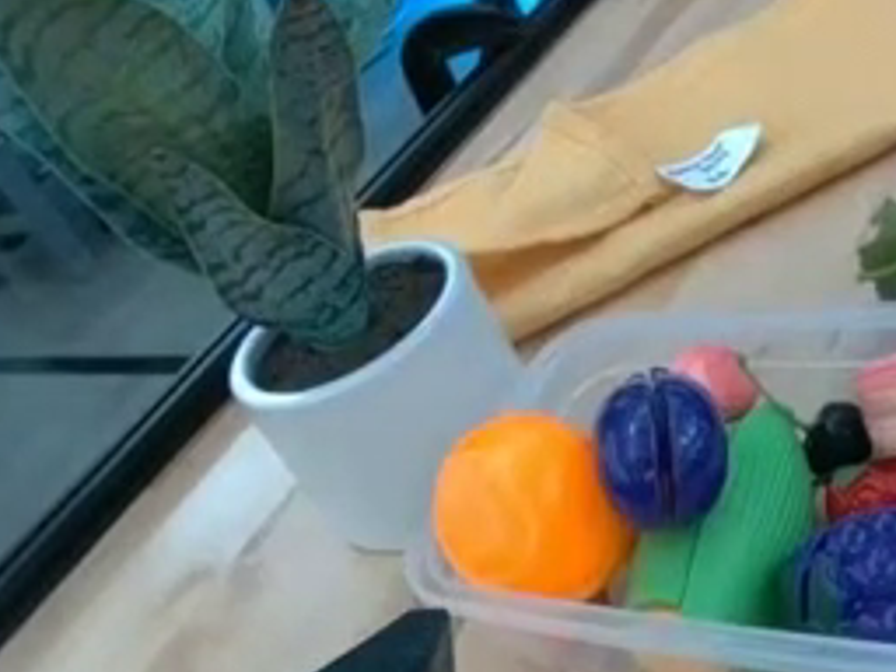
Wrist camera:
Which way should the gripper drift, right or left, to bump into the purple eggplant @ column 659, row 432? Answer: right
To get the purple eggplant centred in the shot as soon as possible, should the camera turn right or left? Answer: right
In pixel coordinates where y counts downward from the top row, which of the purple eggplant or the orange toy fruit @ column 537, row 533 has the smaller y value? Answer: the purple eggplant
